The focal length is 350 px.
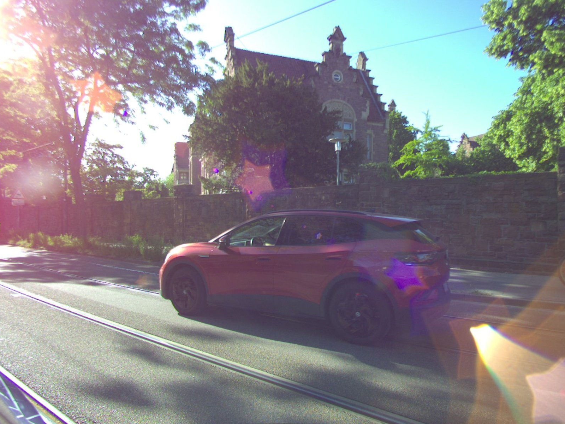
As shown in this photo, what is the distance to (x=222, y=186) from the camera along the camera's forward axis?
22621 millimetres

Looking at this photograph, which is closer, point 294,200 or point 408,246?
point 408,246

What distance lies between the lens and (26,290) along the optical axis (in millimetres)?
7474

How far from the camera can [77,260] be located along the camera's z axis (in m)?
13.3

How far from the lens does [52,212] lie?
2650 cm

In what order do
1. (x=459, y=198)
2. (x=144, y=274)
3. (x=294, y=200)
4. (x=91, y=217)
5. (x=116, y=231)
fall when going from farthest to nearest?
(x=91, y=217) → (x=116, y=231) → (x=294, y=200) → (x=144, y=274) → (x=459, y=198)

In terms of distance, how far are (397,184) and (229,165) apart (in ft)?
51.8

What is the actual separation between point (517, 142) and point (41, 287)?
1723 cm

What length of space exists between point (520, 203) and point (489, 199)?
2.05ft

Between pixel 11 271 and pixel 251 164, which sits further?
pixel 251 164

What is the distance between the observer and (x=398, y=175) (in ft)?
35.0

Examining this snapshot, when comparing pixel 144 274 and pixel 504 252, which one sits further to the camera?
pixel 144 274

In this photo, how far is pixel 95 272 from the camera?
10103 millimetres

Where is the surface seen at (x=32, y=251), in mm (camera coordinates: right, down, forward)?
(-11934, 1848, 16912)

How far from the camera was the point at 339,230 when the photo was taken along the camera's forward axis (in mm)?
4291

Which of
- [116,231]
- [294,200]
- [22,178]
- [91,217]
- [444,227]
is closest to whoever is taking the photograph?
[444,227]

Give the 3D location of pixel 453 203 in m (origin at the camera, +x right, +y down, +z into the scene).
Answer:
(4.43, -0.21, 9.07)

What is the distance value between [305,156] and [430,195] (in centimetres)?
958

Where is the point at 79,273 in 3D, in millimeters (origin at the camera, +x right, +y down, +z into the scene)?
(-5768, 1698, 10042)

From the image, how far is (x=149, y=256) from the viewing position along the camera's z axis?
11769 millimetres

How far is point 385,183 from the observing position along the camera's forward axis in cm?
1020

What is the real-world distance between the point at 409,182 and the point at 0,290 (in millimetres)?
10074

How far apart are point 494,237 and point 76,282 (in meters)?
8.83
